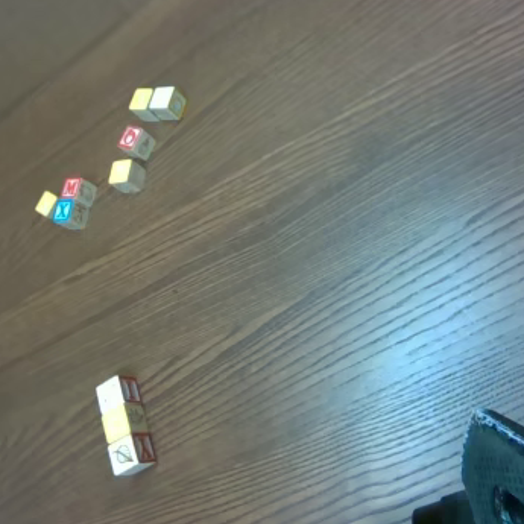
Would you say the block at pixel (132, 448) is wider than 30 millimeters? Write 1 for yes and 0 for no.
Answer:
1
